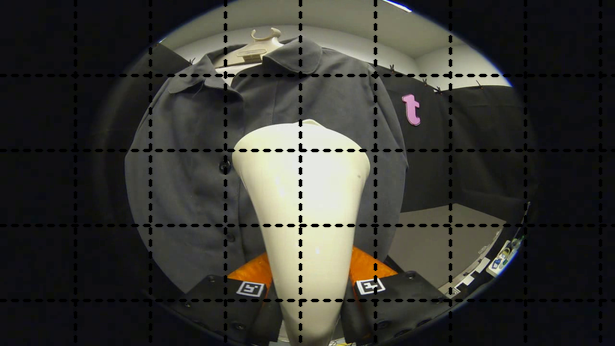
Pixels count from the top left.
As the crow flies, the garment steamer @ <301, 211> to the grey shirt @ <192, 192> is 17.6 cm.
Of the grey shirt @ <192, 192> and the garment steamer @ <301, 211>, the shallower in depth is the garment steamer.
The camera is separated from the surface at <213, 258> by 15.9 cm.
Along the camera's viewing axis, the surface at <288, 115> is 17.9 cm out.
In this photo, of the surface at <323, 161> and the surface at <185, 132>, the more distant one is the surface at <185, 132>.
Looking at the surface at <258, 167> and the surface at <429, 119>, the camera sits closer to the surface at <258, 167>.
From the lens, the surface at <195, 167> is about 16.3 cm away.
